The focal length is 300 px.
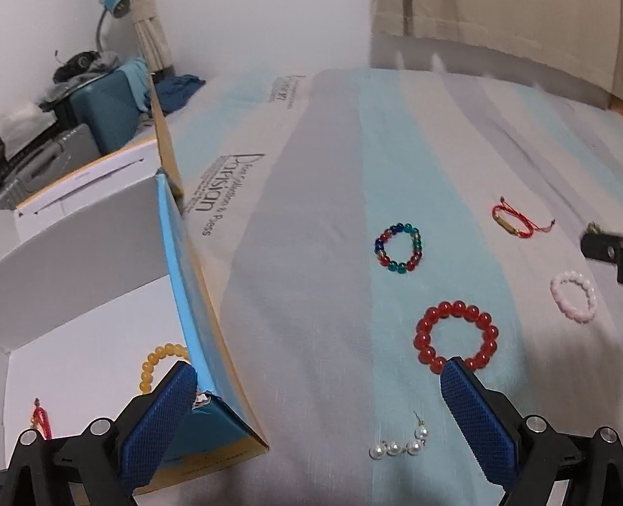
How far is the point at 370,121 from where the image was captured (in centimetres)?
63.6

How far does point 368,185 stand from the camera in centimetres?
42.3

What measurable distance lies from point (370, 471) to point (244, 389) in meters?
0.116

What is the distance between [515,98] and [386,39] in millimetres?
523

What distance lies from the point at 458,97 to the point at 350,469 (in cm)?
96.4

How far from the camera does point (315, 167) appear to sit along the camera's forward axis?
48.2 cm

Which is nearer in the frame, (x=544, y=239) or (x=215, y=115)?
(x=544, y=239)

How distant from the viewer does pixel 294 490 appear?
15.8 cm

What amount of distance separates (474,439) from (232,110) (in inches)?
36.50

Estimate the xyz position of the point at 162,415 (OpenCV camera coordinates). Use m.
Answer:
(-0.047, 0.049, 0.075)

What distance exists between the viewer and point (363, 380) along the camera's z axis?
217mm

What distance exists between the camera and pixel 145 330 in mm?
265

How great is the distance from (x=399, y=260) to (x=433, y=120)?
20.04 inches

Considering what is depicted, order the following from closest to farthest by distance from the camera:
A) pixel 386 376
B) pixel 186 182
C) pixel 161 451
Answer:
pixel 161 451
pixel 386 376
pixel 186 182

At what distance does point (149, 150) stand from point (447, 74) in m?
1.033

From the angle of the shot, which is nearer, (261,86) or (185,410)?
(185,410)

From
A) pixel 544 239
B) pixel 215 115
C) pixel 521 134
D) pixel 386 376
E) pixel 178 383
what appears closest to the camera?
pixel 178 383

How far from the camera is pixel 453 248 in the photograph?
31.2 centimetres

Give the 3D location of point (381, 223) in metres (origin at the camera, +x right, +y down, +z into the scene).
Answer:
(0.084, -0.037, 0.354)

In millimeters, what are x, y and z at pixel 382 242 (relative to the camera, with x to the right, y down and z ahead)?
(77, -13, 325)

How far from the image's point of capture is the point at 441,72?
92.1 centimetres

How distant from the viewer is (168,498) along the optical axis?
0.151 metres

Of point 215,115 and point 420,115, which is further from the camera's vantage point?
point 215,115
